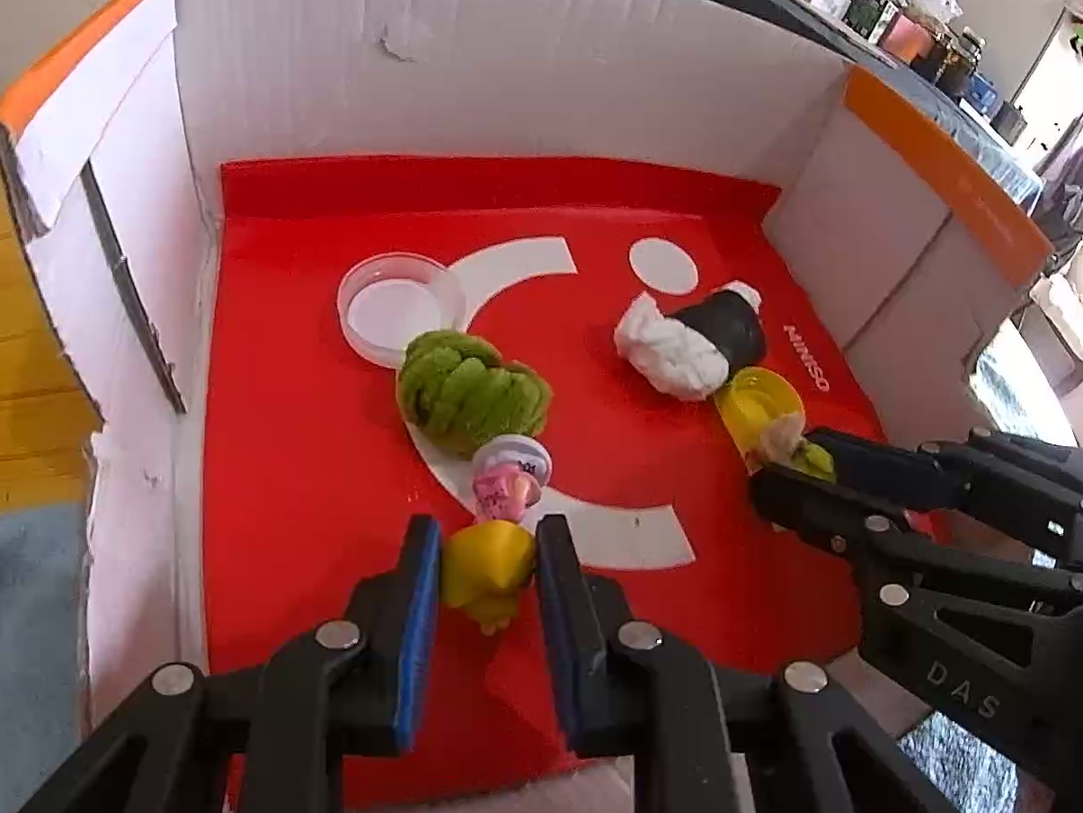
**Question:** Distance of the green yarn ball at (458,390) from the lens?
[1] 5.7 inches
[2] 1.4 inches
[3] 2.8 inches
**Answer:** [1] 5.7 inches

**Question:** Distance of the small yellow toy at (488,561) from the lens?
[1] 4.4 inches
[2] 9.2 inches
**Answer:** [1] 4.4 inches

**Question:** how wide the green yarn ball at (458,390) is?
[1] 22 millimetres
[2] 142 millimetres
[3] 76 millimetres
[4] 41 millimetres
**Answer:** [4] 41 millimetres

